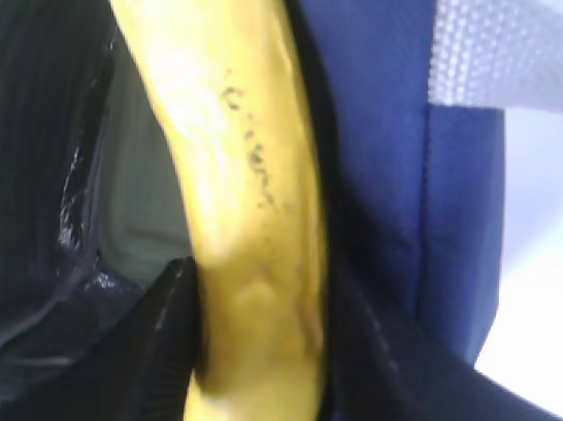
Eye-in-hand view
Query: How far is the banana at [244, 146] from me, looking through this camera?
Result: Around 9.6 cm.
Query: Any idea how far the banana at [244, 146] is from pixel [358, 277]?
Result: Around 3.6 cm.
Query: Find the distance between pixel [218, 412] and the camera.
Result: Around 10.7 cm.
